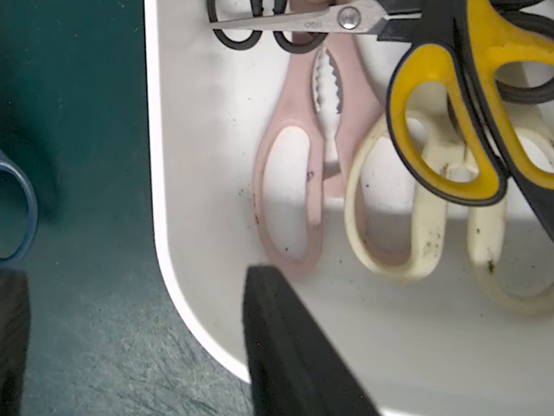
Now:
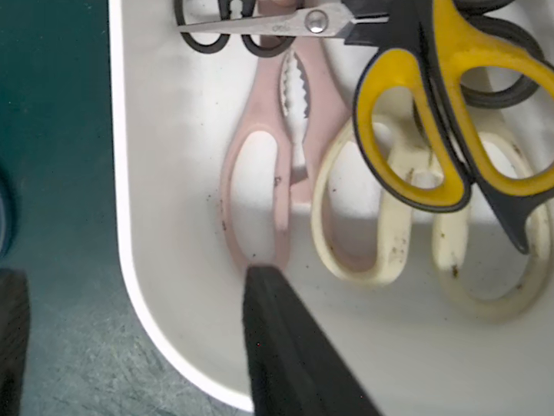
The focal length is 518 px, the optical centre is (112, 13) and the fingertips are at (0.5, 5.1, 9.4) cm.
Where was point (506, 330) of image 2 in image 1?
[544, 326]
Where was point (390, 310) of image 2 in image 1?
[424, 305]
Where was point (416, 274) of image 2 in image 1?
[451, 269]
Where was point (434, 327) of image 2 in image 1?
[469, 322]
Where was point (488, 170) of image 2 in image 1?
[525, 165]
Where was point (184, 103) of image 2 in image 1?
[217, 99]
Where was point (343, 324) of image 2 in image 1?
[374, 319]
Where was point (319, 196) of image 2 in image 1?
[352, 191]
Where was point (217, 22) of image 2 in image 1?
[250, 19]
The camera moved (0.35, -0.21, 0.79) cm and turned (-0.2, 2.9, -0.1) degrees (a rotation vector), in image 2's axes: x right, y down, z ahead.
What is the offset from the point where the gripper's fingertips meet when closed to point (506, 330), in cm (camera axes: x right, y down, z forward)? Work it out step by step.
Match in image 1: (544, 326)
Lens distortion: small
Corrected for the turn = (544, 326) rotated by (0.2, -2.9, 0.1) degrees = (500, 312)
Parallax in y = 312 - 330 = -18 px
Pixels from centre = 312 - 13 = 299 px
Depth = (focal length × move down - pixels from centre × move ahead) / parallax = (518 × (-0.21) - 299 × 0.79) / (-18) = (-108.78 - 236.21) / (-18) = -344.99 / (-18) = 19.2 cm
Right of the camera ≈ 14.6 cm
Down from the camera ≈ 11.0 cm
From the fingertips = (right, down, depth) - fingertips = (14.6, 11.0, 19.2) - (0.5, 5.1, 9.4) = (14.1, 5.9, 9.8) cm
Between the fingers? no
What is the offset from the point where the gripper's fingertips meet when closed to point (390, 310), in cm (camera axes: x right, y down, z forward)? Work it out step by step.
Match in image 1: (424, 305)
Lens distortion: small
Corrected for the turn = (424, 305) rotated by (0.2, -2.9, 0.1) degrees = (388, 295)
Parallax in y = 295 - 310 = -15 px
Pixels from centre = 295 - 13 = 282 px
Depth = (focal length × move down - pixels from centre × move ahead) / parallax = (518 × (-0.21) - 282 × 0.79) / (-15) = (-108.78 - 222.78) / (-15) = -331.56 / (-15) = 22.1 cm
Right of the camera ≈ 11.9 cm
Down from the camera ≈ 11.8 cm
From the fingertips = (right, down, depth) - fingertips = (11.9, 11.8, 22.1) - (0.5, 5.1, 9.4) = (11.4, 6.7, 12.7) cm
Between the fingers? no
